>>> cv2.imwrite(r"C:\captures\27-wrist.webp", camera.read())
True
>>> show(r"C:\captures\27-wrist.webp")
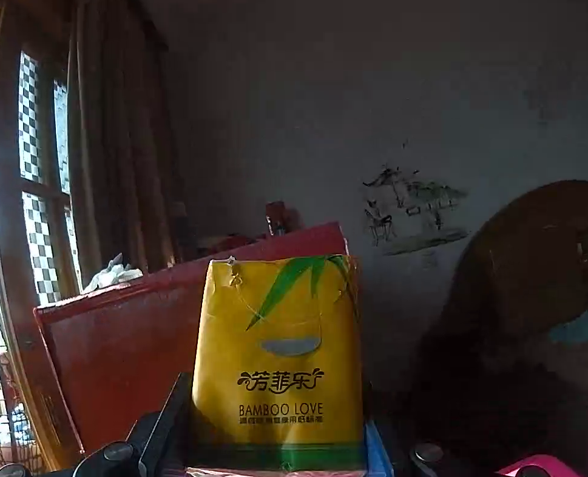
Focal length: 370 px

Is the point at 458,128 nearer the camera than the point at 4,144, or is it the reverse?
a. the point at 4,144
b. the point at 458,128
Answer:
a
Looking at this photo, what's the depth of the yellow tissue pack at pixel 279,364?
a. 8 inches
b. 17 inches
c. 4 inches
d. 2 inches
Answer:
c
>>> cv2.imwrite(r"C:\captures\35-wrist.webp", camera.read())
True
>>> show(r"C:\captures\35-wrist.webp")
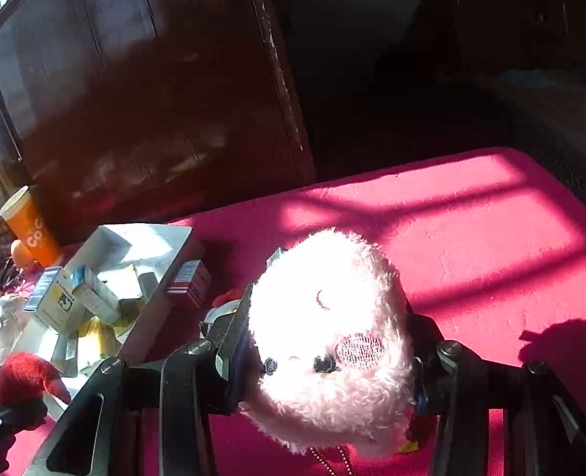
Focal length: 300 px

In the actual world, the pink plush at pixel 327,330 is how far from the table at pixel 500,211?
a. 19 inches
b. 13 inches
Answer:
b
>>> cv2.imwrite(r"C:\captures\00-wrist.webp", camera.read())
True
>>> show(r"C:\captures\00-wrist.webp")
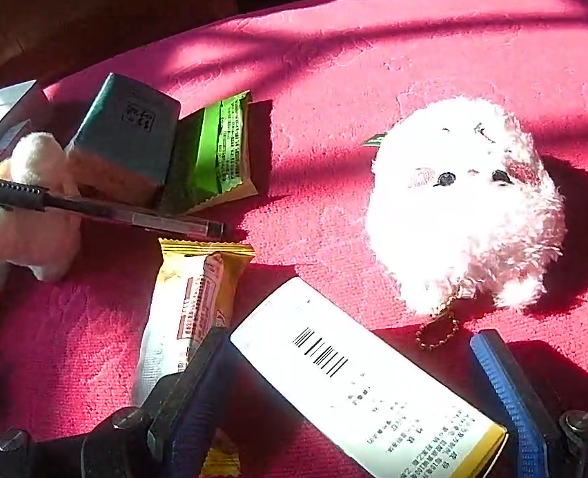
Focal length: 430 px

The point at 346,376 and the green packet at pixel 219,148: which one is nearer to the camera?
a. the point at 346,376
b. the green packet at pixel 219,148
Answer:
a
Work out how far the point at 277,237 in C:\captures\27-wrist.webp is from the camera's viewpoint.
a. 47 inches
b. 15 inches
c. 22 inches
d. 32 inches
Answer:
c
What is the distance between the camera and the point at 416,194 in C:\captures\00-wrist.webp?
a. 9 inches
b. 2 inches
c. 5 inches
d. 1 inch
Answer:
c
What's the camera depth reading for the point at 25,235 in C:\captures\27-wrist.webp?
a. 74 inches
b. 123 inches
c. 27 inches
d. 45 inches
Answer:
c
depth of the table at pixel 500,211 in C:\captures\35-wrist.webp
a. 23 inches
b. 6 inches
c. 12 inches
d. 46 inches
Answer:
c
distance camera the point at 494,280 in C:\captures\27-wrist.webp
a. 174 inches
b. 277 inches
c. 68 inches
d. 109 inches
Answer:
c
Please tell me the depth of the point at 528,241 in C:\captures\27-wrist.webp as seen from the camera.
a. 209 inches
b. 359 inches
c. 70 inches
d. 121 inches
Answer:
c
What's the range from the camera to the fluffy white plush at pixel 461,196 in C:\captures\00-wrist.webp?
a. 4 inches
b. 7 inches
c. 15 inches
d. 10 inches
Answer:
a
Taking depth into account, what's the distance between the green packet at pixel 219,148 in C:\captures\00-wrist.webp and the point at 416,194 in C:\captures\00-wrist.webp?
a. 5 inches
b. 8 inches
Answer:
a
